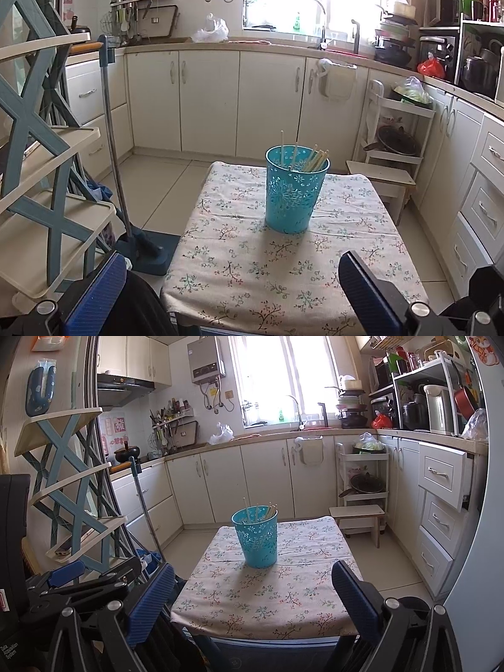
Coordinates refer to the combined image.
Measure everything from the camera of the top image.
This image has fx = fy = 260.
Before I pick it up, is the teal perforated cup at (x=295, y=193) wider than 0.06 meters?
yes
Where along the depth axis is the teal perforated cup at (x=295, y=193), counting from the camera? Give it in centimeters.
49.1 centimeters
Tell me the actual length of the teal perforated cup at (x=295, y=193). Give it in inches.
7.7 inches
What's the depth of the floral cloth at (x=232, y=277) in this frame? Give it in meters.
0.439 meters
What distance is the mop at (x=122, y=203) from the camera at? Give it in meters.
0.780 meters
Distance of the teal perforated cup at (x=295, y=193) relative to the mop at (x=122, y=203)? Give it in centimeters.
55.3 centimeters
